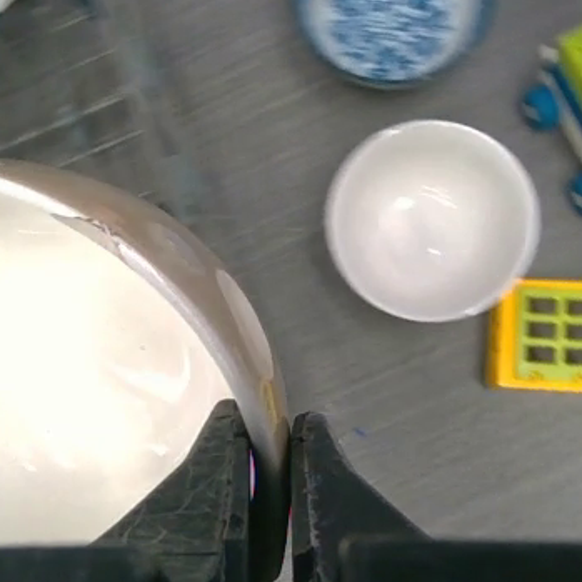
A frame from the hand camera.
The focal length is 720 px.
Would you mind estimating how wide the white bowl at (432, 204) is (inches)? ~4.6 in
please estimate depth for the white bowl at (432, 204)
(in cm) ~42.3 cm
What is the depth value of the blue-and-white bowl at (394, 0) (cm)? ~46.6 cm
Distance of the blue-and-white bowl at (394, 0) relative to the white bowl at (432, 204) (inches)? ~5.8 in
